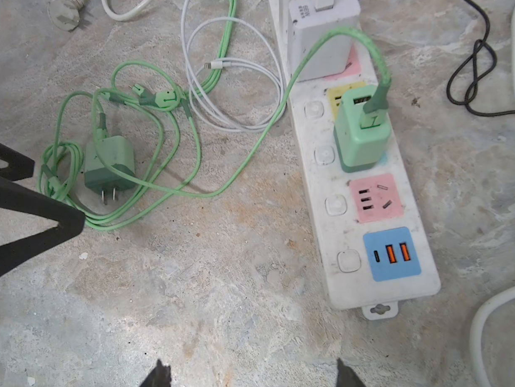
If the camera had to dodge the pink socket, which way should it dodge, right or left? left
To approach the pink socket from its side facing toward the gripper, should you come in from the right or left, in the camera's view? left
